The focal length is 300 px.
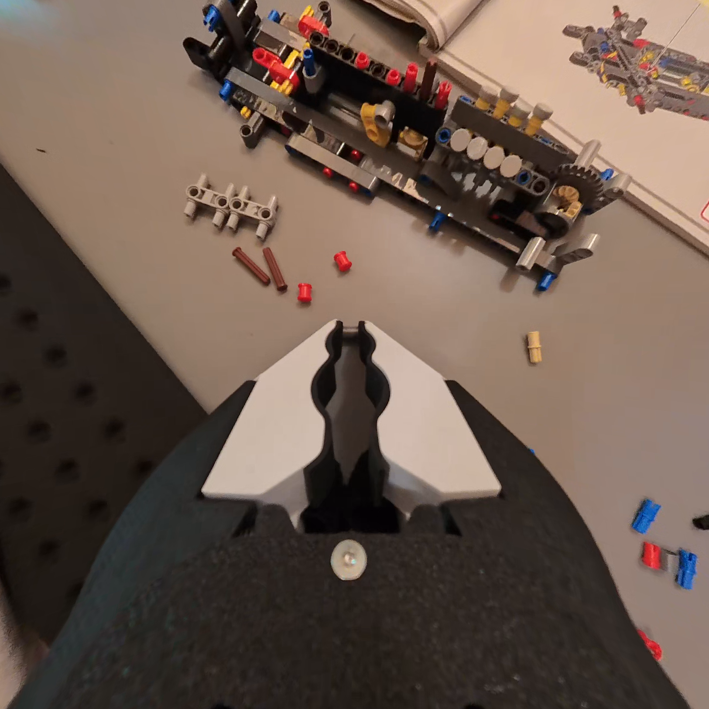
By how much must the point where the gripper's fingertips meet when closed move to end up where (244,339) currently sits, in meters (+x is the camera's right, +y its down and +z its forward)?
(-0.056, 0.007, 0.001)

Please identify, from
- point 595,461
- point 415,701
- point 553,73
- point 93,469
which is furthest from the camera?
point 553,73

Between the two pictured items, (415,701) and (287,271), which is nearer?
(415,701)

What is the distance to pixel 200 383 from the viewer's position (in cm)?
15.1

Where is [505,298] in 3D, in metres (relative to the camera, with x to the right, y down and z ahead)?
(0.080, -0.029, 0.157)

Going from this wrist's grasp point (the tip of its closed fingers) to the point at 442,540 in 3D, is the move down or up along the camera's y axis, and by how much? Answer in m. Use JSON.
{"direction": "down", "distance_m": 0.048}

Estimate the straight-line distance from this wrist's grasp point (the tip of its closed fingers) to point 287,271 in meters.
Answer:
0.046

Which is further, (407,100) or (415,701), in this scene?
(407,100)

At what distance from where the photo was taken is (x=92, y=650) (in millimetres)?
41

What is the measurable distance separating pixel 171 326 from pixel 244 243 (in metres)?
0.058

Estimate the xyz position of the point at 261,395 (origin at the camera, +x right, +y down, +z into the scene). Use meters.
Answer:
(-0.028, 0.012, 0.090)

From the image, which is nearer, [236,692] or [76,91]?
[236,692]

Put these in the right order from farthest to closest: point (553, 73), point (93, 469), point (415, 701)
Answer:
point (553, 73) > point (93, 469) > point (415, 701)

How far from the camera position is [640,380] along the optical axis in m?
0.151

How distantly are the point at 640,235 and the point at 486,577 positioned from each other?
201mm

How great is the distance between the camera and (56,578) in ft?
0.394

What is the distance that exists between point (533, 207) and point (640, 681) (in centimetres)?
16.6

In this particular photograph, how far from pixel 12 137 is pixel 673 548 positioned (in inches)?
15.89

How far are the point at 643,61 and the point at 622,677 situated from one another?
0.278 m

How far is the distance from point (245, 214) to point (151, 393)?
0.099m

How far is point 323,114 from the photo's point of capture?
0.166 m

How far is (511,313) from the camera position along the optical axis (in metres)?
0.156

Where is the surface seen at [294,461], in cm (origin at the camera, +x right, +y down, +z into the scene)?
(-1.4, 2.5, 7.0)

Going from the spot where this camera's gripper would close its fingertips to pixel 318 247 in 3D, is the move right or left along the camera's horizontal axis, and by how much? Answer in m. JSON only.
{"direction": "left", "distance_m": 0.018}

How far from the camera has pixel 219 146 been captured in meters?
0.166

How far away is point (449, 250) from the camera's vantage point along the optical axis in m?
0.160

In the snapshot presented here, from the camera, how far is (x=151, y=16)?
17.4 cm
